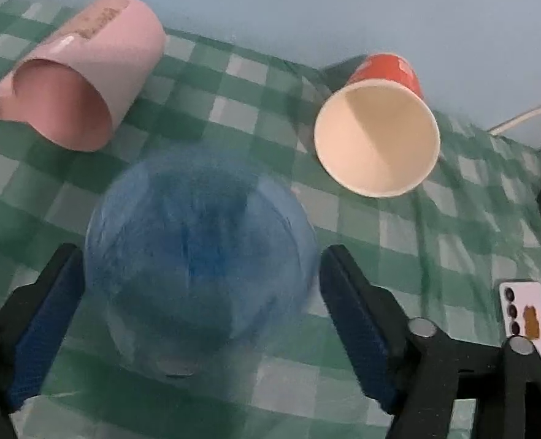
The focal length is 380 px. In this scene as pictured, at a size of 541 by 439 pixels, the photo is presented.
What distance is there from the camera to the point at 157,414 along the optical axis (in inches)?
6.46

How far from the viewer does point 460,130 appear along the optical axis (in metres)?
0.361

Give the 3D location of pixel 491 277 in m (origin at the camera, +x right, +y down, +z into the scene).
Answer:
(0.181, 0.054, 0.271)

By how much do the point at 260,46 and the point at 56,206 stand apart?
235 mm

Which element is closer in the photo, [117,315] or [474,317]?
[117,315]

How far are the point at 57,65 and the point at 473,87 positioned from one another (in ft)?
1.269

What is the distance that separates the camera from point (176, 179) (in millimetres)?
107

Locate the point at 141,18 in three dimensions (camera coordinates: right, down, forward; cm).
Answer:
(-8.1, -13.0, 21.0)

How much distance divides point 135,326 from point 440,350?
0.245 feet

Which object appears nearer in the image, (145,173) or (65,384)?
(145,173)

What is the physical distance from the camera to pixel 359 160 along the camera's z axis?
28.4 cm

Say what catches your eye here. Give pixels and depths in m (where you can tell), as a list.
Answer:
- phone (526, 308)
- cup (201, 259): 0.102 m

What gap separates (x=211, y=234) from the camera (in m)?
0.105

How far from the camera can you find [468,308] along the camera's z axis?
25.0 cm

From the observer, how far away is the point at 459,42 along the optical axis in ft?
0.980

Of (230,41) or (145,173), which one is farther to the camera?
(230,41)

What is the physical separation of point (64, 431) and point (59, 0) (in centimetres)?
36.7

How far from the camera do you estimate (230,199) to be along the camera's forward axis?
0.110m
